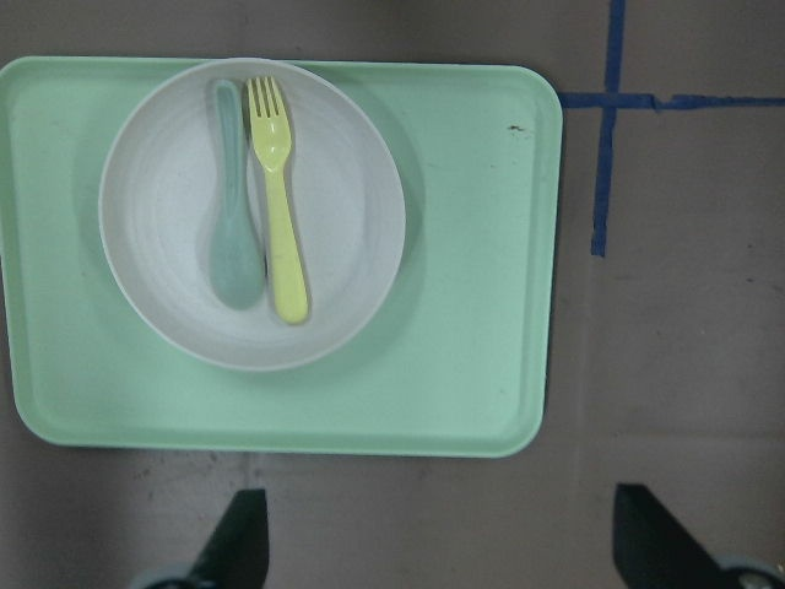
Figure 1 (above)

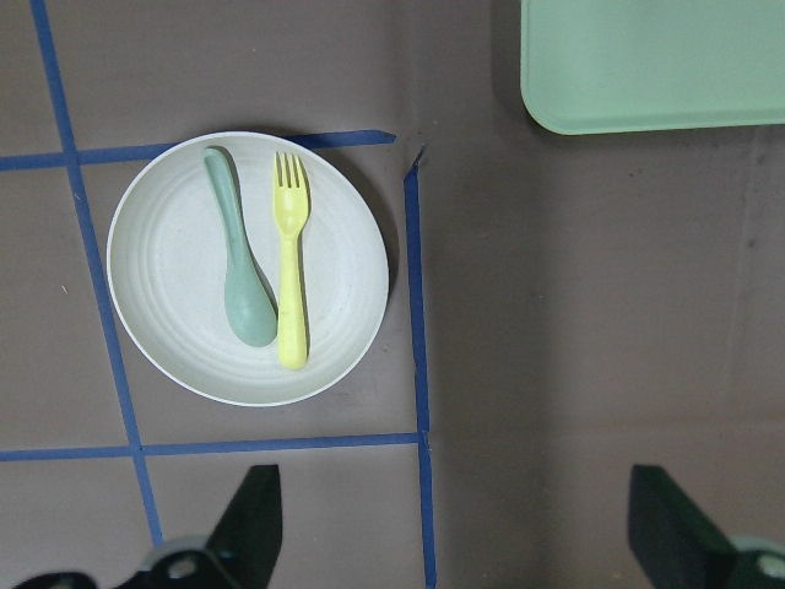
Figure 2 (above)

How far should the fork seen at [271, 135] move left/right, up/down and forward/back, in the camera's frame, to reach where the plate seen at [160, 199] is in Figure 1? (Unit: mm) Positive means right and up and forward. (-77, -39, +12)
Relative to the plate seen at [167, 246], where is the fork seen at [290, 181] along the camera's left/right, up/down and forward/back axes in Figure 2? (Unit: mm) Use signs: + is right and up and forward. (+96, +43, -25)
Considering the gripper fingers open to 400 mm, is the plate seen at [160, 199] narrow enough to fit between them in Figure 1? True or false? true
